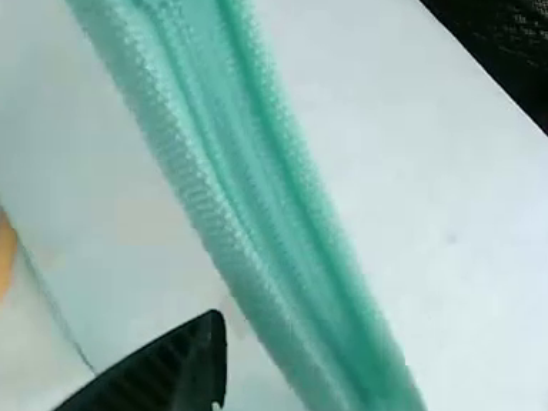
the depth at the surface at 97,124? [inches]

Depth: 12.8 in.

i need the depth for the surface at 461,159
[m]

Looks like 0.422 m.

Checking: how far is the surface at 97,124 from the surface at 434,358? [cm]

Just about 22.6 cm.

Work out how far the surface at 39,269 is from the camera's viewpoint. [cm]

29.2 cm or so.

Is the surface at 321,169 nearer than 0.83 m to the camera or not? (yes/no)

Yes.

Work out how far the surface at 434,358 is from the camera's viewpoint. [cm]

36.9 cm from the camera.

